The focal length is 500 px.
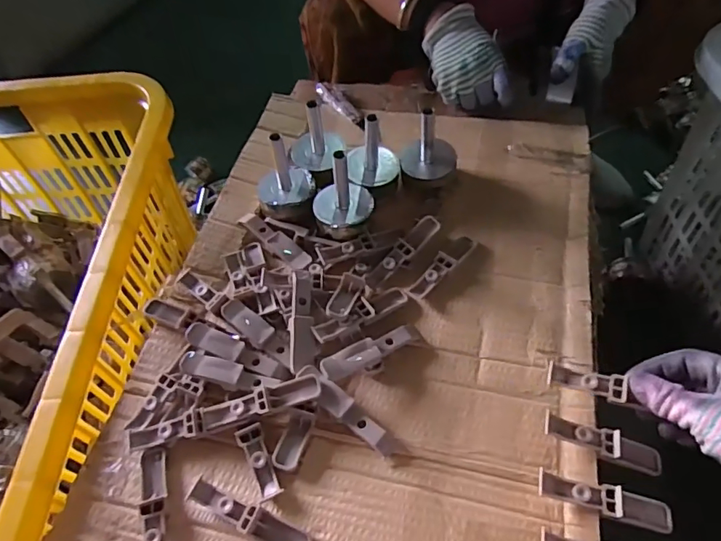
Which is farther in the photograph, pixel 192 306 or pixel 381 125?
pixel 381 125

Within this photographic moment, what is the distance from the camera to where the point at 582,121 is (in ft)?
2.050

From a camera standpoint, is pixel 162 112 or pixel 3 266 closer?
pixel 162 112

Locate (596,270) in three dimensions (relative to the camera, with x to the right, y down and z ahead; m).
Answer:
(0.238, 0.000, 0.507)

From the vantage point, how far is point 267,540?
36.8 cm

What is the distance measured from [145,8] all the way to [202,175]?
4.097 feet

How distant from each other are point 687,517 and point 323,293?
1.906ft

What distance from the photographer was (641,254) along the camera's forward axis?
910 mm

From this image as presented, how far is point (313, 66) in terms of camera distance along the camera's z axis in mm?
782

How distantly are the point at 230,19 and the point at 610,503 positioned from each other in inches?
90.96

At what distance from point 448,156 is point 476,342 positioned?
21.0cm

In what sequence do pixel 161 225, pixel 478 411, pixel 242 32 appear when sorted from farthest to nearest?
1. pixel 242 32
2. pixel 161 225
3. pixel 478 411

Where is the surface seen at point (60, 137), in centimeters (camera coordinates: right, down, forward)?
(-45.6, -20.2, 76.6)

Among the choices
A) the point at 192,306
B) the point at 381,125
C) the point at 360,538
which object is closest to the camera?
the point at 360,538

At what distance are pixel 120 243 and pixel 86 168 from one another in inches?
14.51

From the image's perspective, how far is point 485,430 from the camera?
0.412m

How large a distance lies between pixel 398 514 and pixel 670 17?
763 millimetres

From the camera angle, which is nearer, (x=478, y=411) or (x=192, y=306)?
(x=478, y=411)

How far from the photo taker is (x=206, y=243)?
52.2 centimetres

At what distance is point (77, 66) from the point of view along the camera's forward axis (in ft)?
5.680

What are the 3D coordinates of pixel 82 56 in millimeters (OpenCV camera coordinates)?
(-962, -741, 1741)

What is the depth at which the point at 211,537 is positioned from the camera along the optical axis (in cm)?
37.4

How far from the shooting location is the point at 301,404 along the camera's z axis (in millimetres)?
420
